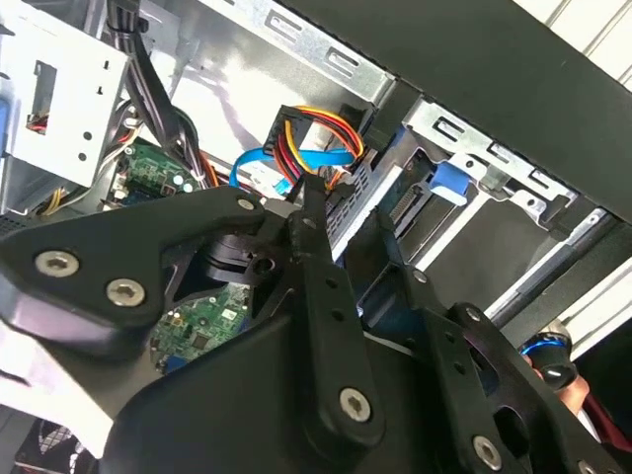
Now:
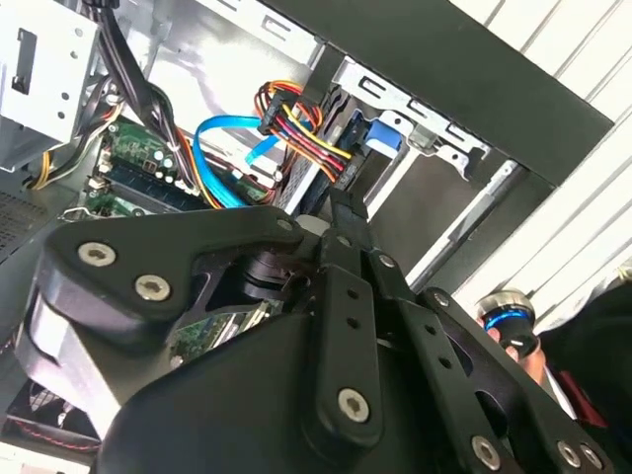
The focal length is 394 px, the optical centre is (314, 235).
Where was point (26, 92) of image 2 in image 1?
[42, 131]
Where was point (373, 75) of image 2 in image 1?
[452, 116]
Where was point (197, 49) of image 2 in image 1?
[221, 67]
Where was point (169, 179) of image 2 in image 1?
hidden
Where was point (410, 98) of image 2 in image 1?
[491, 141]
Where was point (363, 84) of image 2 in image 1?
[439, 125]
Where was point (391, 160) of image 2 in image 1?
[455, 205]
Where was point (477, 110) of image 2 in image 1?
[570, 155]
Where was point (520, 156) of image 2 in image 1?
[612, 205]
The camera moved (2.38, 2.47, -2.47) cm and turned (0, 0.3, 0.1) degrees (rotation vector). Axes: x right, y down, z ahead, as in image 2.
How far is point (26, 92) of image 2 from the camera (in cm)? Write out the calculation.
In image 1: (42, 131)
Lens distortion: small
With the camera's turn undone = (42, 131) rotated by (0, -0.3, -0.1) degrees = (39, 131)
Parallax in y = 131 - 92 = 39 px
Pixels from centre = 131 - 235 = -104 px
Depth = (focal length * move down - pixels from centre * move ahead) / parallax = (394 * 2.47 - (-104) * (-2.47)) / 39 = (973.18 - 256.88) / 39 = 716.3 / 39 = 18.4 cm
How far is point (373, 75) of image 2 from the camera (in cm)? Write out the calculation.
In image 1: (452, 116)
Lens distortion: small
With the camera's turn undone = (452, 116) rotated by (0, -0.3, -0.1) degrees = (449, 116)
Parallax in x = 449 - 373 = 76 px
Pixels from centre = 449 - 314 = 135 px
Depth = (focal length * move right - pixels from centre * move ahead) / parallax = (394 * 2.38 - 135 * (-2.47)) / 76 = (937.72 - (-333.45)) / 76 = 1271.17 / 76 = 16.7 cm
